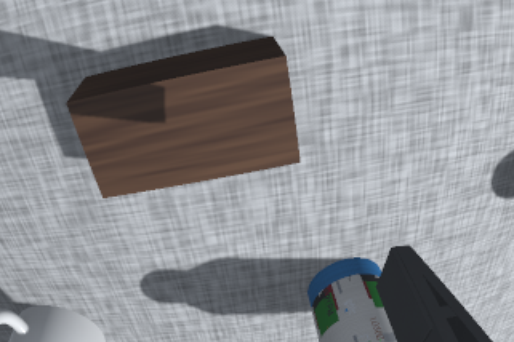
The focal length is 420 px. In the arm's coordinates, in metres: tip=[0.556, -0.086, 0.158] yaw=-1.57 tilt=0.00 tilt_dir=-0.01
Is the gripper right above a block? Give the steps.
Block: pixel (188, 119)
Going straight down, the gripper lands at: (184, 127)
Offset right in the picture: about 0.001 m
Offset up in the picture: about 0.004 m
Picture right, in the arm's axes = (cos(yaw), sin(yaw)) = (cos(-1.57), sin(-1.57)) = (0.001, -1.000)
Picture up, in the arm's axes = (-sin(yaw), cos(yaw)) = (1.000, 0.001)
Move = offset right * picture right + offset up * picture up = 0.001 * (0.001, -1.000) + 0.004 * (1.000, 0.001) = (0.004, -0.001) m
Target = tip + move = (0.556, -0.086) + (0.004, -0.001) = (0.560, -0.087) m
Distance to move = sqrt(0.004^2 + (-0.001)^2) = 0.004 m
Lined up (within 0.02 m)? 0.004 < 0.02, so yes
